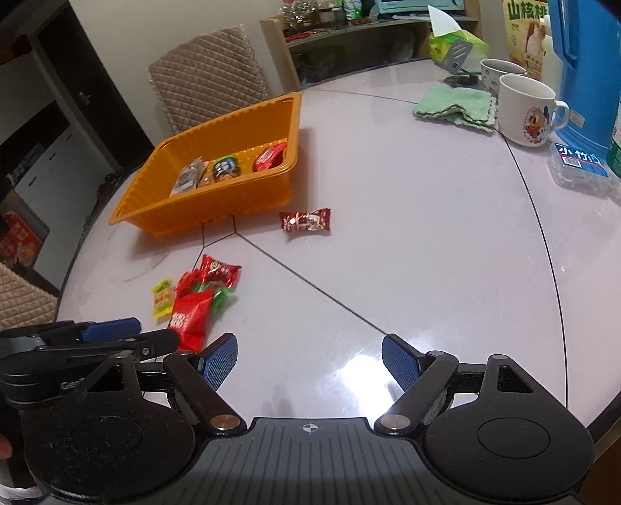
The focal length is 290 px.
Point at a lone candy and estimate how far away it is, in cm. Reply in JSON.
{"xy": [307, 222], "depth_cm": 29.7}
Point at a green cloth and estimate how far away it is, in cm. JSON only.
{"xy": [454, 105], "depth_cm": 33.2}
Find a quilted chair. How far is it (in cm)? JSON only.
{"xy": [210, 93], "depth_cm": 98.3}
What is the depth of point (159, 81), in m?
0.873
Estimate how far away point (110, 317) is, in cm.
32.2
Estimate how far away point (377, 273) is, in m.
0.257
